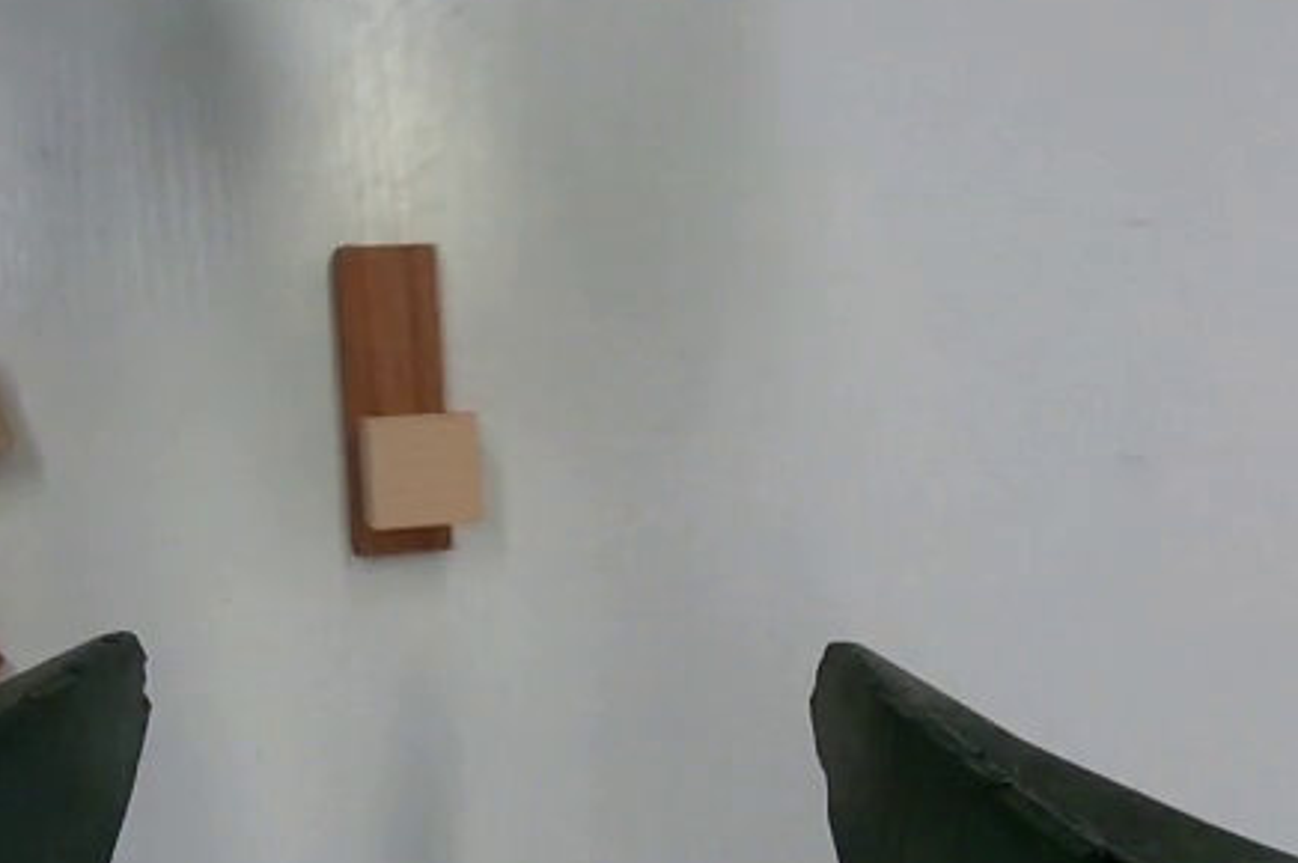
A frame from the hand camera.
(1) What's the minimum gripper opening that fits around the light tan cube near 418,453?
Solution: 3.1 cm, roughly.
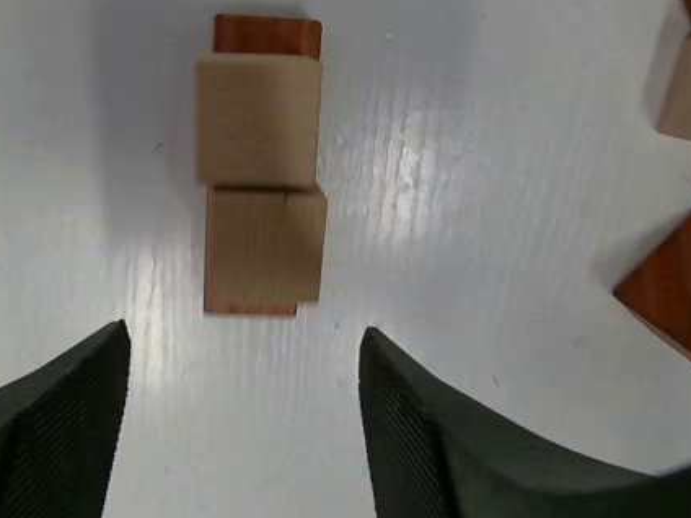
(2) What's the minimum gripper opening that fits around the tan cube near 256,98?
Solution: 2.9 cm, roughly.
